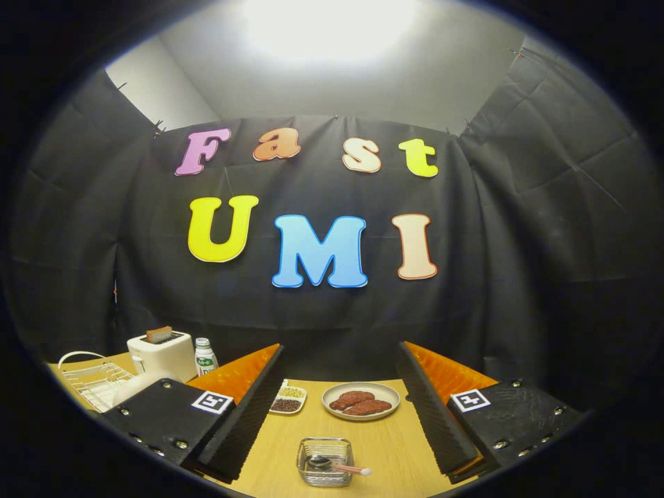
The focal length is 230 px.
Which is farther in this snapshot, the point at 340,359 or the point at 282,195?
the point at 282,195

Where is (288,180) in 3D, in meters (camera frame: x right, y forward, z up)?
(-0.176, 0.867, 0.315)

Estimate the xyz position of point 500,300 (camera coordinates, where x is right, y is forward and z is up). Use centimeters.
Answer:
(64.2, 67.0, -22.1)

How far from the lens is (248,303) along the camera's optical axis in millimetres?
752

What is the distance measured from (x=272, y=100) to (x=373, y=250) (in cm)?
191.9

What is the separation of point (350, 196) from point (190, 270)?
28.10 inches

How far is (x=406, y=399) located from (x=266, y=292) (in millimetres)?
595

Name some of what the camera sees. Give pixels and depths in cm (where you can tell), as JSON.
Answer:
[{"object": "small bottle", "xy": [204, 356], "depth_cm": 41.4}, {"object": "pale plate", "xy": [135, 387]}, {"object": "counter", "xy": [380, 450]}, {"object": "spoon", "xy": [339, 467]}]

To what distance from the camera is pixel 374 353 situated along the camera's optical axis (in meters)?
0.73

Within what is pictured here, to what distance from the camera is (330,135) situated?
0.94 m

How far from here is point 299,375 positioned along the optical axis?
69.9 centimetres

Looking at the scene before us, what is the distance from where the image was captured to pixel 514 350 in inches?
20.68

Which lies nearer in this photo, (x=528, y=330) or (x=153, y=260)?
(x=528, y=330)

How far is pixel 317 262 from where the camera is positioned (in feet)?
2.62

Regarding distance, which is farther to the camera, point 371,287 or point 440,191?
point 440,191

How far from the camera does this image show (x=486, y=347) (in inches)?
26.15

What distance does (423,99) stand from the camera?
4.495 feet

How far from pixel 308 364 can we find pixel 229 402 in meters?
0.77
